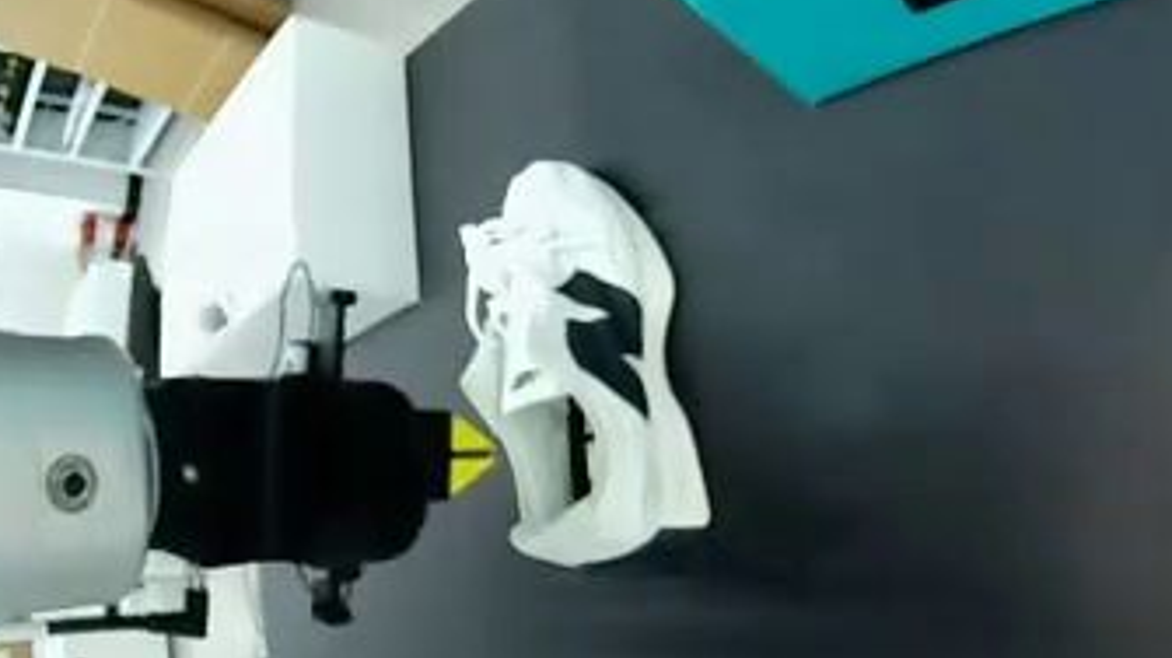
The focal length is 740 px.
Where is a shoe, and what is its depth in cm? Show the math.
Location: (568, 292)
Edge pixels: (461, 379), (662, 347)
Size in the image = √((662 - 461)² + (379 - 347)²) = 204 px
True size ≈ 13.1 cm
Distance from the camera = focal length × true size / size in the image = 740 × 13.1 / 204 = 47.5 cm
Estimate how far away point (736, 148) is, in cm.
44.2
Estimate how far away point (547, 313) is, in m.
0.443
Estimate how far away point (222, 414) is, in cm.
25.1
